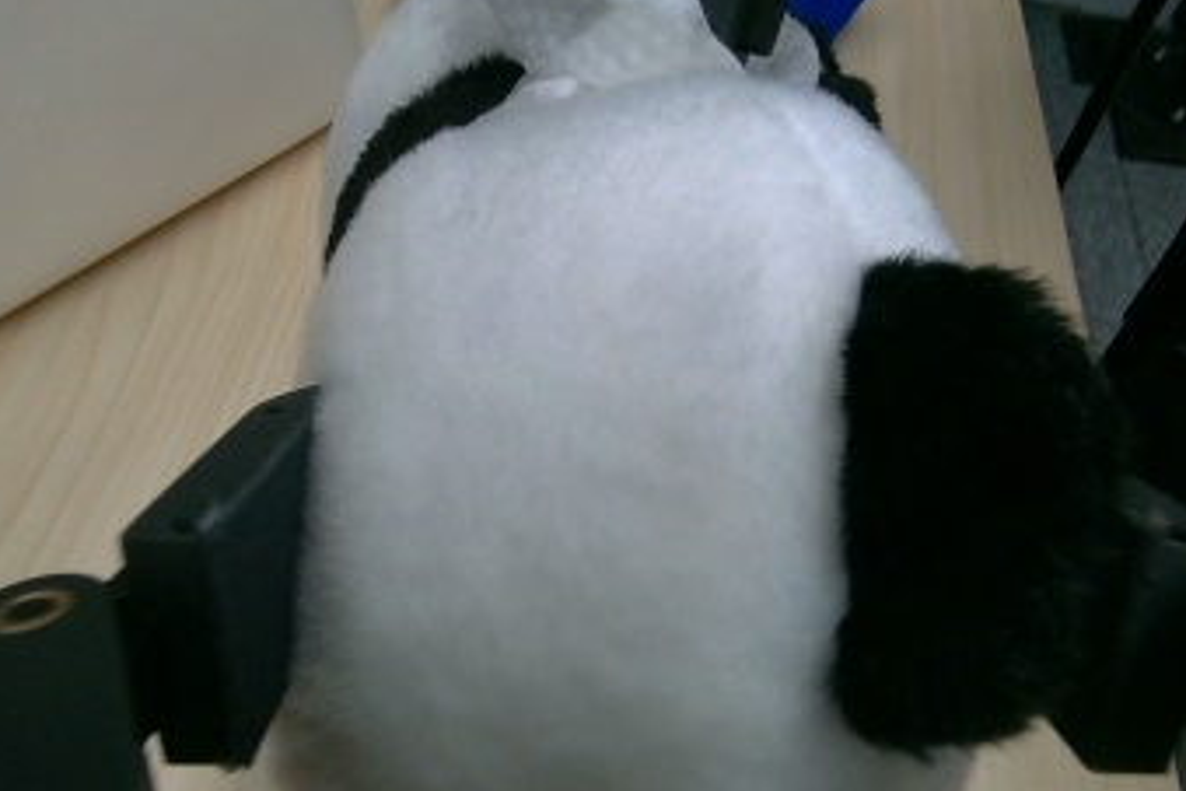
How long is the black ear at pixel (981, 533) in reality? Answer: 3.7 cm
